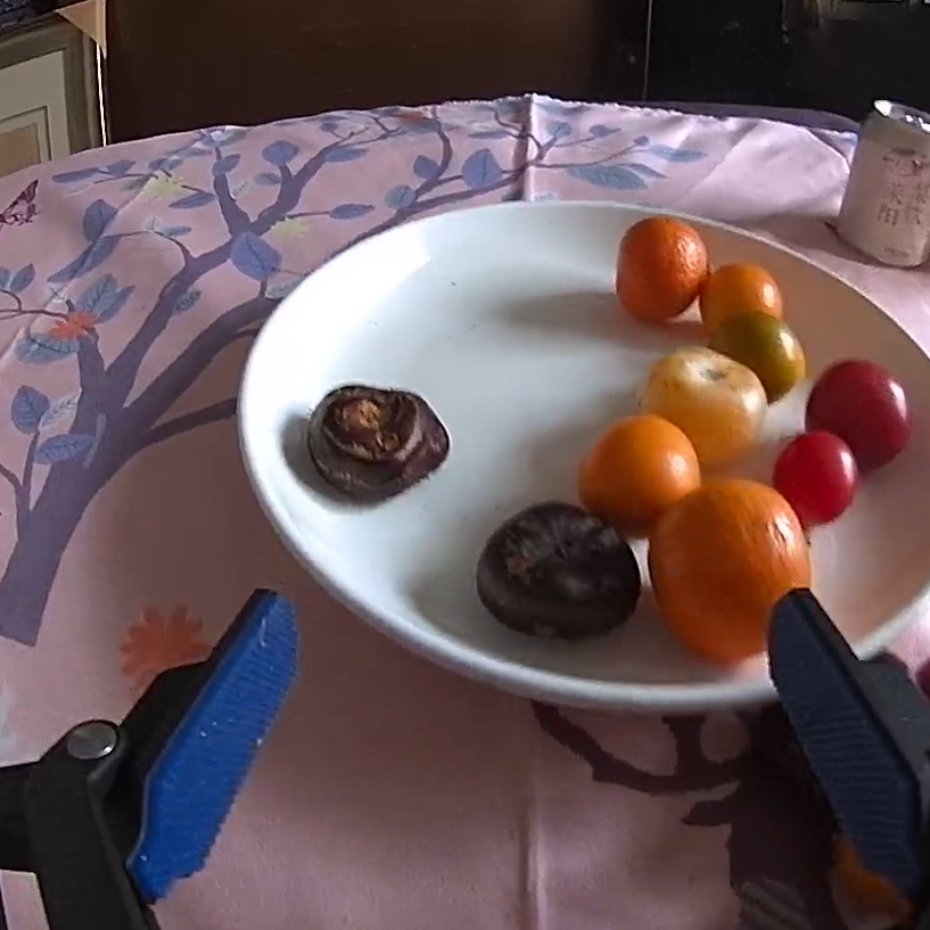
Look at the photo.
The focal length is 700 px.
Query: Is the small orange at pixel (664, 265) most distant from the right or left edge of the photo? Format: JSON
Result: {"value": "left"}
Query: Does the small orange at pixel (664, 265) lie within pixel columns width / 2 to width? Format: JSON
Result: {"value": "yes"}
